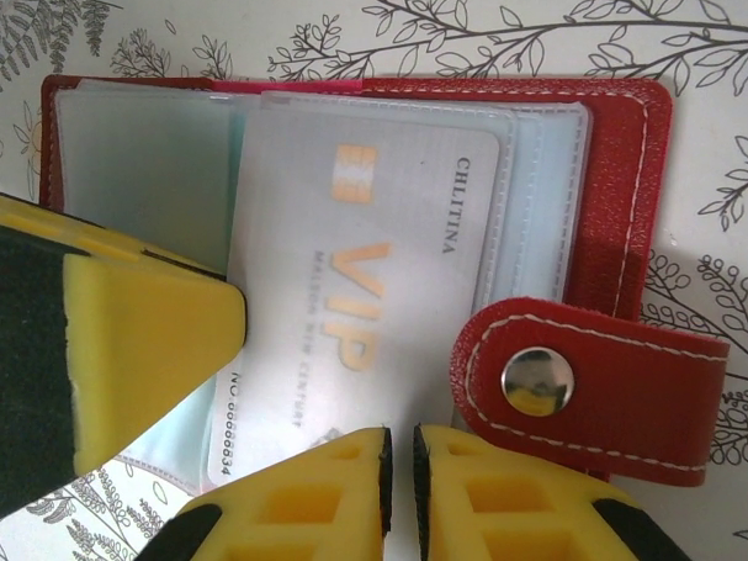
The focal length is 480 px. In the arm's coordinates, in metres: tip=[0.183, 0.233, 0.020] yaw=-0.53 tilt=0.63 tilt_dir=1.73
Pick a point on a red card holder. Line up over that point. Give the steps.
Red card holder: pixel (638, 413)
Where the gripper would land: (404, 447)
Offset right in the picture ≈ 0.041 m
Offset up in the picture ≈ 0.013 m
Picture right, in the arm's axes = (cos(yaw), sin(yaw)) = (cos(-0.53), sin(-0.53)) = (0.863, -0.506)
Picture up, in the arm's axes = (-sin(yaw), cos(yaw)) = (0.506, 0.863)
Move = offset right * picture right + offset up * picture up = 0.041 * (0.863, -0.506) + 0.013 * (0.506, 0.863) = (0.042, -0.010) m
New position = tip + move = (0.183, 0.233) + (0.042, -0.010) = (0.225, 0.223) m
Length of the move = sqrt(0.042^2 + (-0.010)^2) = 0.043 m
Lined up before moving (within 0.02 m)? 0.043 >= 0.02, so no
